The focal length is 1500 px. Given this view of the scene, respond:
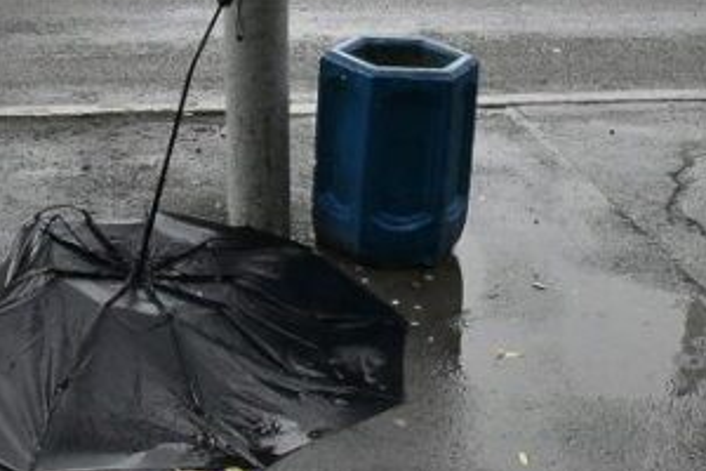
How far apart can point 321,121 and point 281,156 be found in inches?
7.3

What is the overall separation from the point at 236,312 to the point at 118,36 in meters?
4.44

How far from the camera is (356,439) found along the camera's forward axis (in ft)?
13.8

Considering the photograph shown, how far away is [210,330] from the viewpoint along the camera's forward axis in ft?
14.4

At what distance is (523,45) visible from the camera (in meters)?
8.60

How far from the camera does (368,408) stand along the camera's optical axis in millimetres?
4350

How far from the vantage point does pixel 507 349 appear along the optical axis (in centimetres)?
477

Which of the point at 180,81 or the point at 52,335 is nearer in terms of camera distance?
the point at 52,335

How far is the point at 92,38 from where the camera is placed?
8558 millimetres

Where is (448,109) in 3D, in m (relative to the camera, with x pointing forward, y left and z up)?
(5.00, -0.32, 0.42)

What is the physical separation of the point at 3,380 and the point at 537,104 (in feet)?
12.3

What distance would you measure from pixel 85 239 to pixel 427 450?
4.46 feet

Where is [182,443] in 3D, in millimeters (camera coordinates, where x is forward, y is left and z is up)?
(4056, 454, -554)

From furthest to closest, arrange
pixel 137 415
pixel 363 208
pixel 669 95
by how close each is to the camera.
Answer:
1. pixel 669 95
2. pixel 363 208
3. pixel 137 415

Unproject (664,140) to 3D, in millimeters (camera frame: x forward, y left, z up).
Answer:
(6841, -1433, 437)

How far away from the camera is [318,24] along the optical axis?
899 cm

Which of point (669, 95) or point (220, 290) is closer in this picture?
point (220, 290)

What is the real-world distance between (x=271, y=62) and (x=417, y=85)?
0.52 m

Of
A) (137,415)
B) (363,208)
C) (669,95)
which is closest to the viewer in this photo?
(137,415)

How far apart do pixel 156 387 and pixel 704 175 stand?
310 centimetres

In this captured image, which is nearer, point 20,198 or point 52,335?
point 52,335

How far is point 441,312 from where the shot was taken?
5.00 meters

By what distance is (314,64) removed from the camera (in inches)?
321
